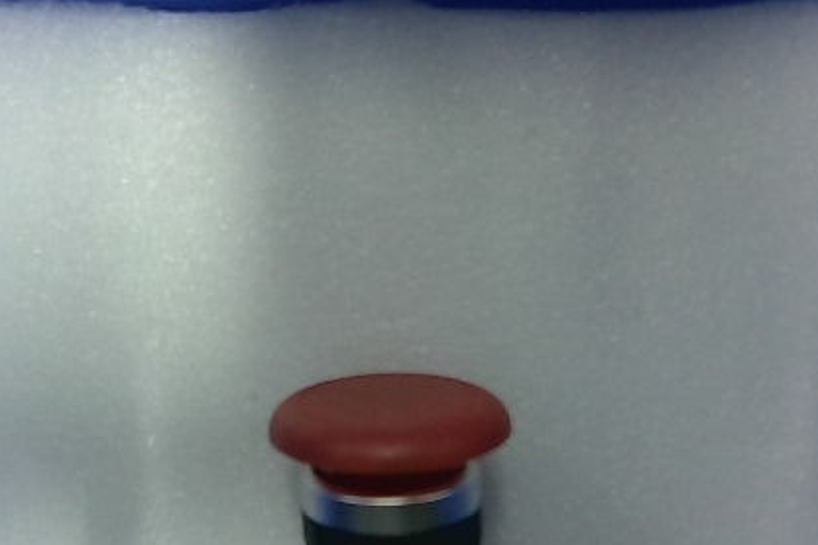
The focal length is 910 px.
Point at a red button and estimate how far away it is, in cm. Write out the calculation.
Position in the image: (370, 431)
Endpoints: (270, 433), (508, 433)
Apparent size = 508 - 270 = 238 px
True size: about 4.0 cm
Depth = focal length * true size / apparent size = 910 * 4.0 / 238 = 15.3 cm
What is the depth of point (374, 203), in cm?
17.4
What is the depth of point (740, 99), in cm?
16.9
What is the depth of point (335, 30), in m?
0.171
